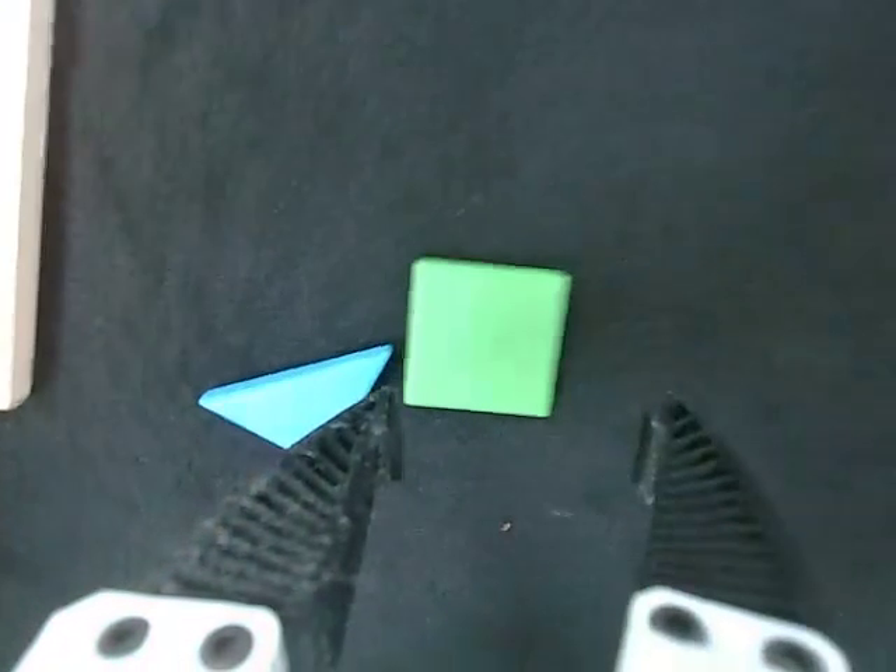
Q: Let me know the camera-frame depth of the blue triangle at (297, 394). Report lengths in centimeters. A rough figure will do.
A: 15 centimeters
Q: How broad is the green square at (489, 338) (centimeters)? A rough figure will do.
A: 4 centimeters
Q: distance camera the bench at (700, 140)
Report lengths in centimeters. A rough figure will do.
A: 15 centimeters
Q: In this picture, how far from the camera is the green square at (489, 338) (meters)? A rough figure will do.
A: 0.15 meters
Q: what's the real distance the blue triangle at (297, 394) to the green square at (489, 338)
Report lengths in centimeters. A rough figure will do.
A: 5 centimeters
